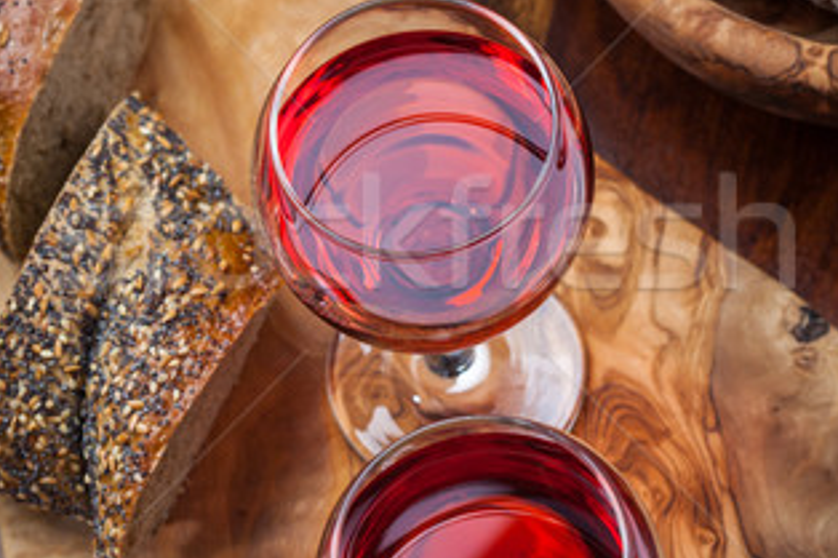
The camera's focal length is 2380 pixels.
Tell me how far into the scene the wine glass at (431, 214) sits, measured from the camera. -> 22.1 in
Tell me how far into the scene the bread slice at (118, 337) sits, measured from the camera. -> 23.2 in
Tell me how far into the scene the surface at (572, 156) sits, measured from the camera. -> 21.1 in
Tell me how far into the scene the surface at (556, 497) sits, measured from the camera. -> 20.9 in
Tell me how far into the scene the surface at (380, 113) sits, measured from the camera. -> 22.0 in
